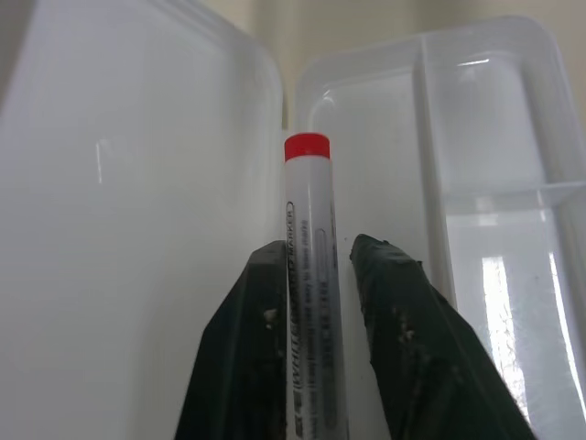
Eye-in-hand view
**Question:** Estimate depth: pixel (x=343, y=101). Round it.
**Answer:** 14 centimetres.

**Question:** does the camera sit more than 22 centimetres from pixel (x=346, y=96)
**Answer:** No.

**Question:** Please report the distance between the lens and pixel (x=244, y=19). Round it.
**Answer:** 17 centimetres.

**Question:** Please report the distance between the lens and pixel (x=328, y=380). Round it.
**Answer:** 9 centimetres.

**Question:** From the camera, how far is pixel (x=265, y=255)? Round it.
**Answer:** 9 centimetres.

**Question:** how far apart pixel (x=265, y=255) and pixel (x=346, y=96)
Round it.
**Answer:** 8 centimetres.

